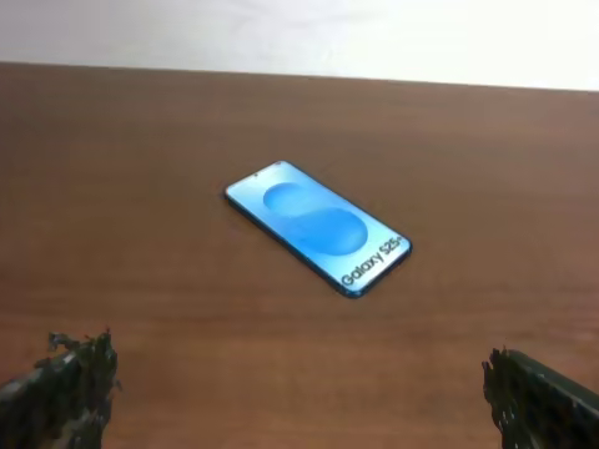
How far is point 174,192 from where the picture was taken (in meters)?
0.371

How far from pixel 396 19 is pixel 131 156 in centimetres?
37.1

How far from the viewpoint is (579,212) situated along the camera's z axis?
36.9cm

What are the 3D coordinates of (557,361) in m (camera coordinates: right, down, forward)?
(0.167, 0.089, 0.257)

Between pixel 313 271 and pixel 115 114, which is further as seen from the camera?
pixel 115 114

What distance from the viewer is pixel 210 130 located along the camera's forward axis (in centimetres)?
45.5

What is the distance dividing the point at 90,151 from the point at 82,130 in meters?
0.048

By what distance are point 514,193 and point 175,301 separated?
1.063ft

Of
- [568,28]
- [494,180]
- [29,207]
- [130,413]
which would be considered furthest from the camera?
[568,28]

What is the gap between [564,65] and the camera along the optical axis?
55.3cm

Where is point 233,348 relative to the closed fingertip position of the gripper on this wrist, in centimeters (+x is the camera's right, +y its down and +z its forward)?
(-4.3, 4.5, 16.2)

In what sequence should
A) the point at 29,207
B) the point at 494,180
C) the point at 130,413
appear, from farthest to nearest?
1. the point at 494,180
2. the point at 29,207
3. the point at 130,413

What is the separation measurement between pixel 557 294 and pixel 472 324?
0.079m

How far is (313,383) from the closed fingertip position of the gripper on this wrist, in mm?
159

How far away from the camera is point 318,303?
0.285 metres

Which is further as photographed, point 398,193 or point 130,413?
point 398,193

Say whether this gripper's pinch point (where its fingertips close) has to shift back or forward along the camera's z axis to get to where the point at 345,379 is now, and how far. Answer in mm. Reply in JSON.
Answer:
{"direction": "forward", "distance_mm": 149}

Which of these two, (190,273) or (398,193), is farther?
(398,193)

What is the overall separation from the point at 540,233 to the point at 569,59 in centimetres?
34.9

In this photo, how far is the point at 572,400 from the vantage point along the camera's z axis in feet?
0.242

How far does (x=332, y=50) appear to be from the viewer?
55.0 centimetres

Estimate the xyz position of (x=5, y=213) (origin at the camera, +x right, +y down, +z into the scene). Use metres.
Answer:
(-0.247, -0.009, 0.343)

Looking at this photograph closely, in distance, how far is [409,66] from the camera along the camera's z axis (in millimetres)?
561

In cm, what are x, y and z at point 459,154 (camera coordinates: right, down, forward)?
(17.5, -7.7, 43.8)

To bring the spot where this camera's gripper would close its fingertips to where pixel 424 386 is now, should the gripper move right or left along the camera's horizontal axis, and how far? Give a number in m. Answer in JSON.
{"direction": "right", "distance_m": 0.075}

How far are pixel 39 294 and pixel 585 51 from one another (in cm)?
68.9

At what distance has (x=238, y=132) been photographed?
0.452m
